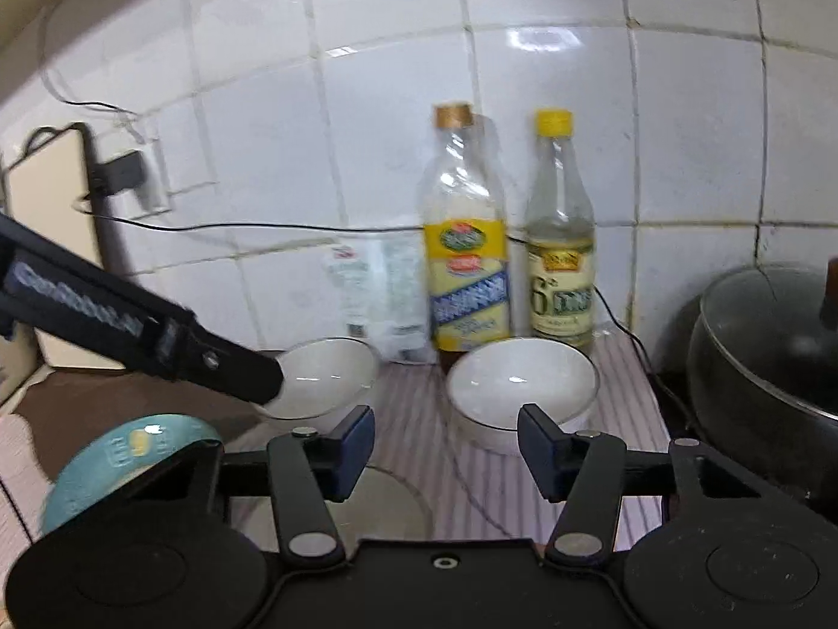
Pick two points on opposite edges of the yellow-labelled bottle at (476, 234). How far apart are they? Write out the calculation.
Real size ≈ 7.2 cm
Edge pixels: (425, 239), (506, 232)
Size in pixels = √((506 - 425)² + (239 - 232)²) = 81 px
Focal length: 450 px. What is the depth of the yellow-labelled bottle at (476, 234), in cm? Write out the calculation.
Depth = focal length · real size / size in pixels = 450 · 7.2 / 81 = 40.0 cm
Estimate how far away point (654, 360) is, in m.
0.50
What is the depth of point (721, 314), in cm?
32.9
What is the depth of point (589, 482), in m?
0.07
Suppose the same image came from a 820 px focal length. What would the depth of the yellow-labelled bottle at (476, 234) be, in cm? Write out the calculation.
Depth = focal length · real size / size in pixels = 820 · 7.2 / 81 = 72.9 cm
